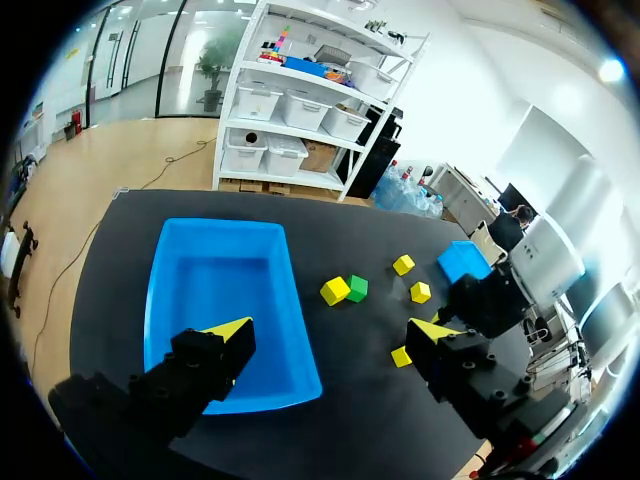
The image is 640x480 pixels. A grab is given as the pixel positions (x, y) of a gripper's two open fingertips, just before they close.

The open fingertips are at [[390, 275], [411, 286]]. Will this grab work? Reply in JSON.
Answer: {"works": false, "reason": "misses"}

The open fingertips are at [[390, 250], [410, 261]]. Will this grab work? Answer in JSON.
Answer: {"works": false, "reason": "misses"}

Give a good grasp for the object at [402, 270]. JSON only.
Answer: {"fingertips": [[393, 257], [409, 278]]}

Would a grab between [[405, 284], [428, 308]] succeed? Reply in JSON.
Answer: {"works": true}

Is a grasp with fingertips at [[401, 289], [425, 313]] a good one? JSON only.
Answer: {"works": false, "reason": "slips"}

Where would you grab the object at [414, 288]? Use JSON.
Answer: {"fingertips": [[407, 289], [427, 301]]}

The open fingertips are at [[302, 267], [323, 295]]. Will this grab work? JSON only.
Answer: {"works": false, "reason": "finger_hits_object"}

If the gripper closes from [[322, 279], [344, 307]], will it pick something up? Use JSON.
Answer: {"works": true}

